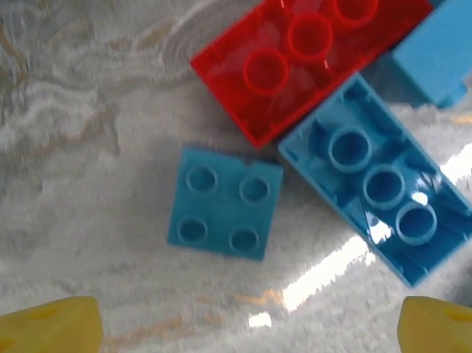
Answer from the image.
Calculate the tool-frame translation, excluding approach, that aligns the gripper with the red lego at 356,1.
Right by 3.1 cm, then up by 7.0 cm
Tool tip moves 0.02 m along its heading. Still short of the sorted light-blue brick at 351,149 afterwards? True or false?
True
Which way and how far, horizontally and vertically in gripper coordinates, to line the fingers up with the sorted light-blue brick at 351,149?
Right by 3.1 cm, then up by 2.9 cm
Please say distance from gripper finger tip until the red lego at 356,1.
roughly 9.2 cm
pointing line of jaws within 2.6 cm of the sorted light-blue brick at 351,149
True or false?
False
